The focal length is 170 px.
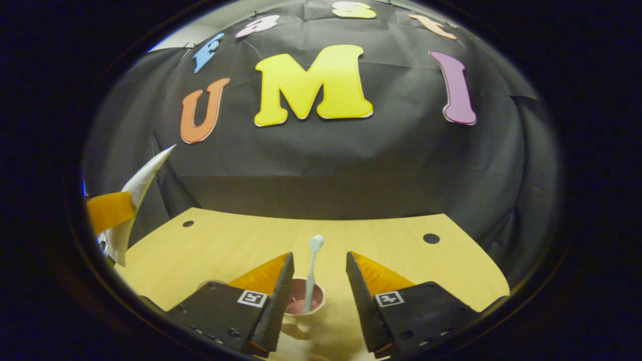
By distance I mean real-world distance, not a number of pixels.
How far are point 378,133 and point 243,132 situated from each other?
41.6 centimetres

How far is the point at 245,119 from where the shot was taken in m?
0.45

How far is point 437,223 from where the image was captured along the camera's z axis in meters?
0.46

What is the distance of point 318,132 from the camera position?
1.411 ft

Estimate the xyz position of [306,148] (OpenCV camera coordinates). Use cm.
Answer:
(-3.1, -15.4, 45.1)

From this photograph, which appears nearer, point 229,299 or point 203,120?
point 229,299

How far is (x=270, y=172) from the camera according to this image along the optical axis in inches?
19.48

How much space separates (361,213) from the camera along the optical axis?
0.52m

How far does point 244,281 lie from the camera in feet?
0.29

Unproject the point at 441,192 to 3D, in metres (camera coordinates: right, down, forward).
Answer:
(0.408, -0.014, 0.436)

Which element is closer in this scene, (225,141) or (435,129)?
(435,129)

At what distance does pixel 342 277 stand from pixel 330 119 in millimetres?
449

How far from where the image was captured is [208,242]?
1.306ft

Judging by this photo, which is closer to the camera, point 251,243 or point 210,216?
point 251,243

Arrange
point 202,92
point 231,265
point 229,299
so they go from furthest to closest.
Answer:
point 202,92
point 231,265
point 229,299

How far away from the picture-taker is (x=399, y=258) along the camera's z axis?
1.136ft

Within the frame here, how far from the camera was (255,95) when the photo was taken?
1.389ft

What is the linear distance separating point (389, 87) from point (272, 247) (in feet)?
1.99

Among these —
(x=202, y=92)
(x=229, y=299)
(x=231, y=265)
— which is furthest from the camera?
(x=202, y=92)

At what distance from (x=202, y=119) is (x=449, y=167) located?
2.894 ft

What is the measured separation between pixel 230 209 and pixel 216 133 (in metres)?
0.34

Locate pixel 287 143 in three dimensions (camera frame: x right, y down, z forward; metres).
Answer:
(-0.090, -0.176, 0.456)

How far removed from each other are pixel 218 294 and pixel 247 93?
61.3 centimetres
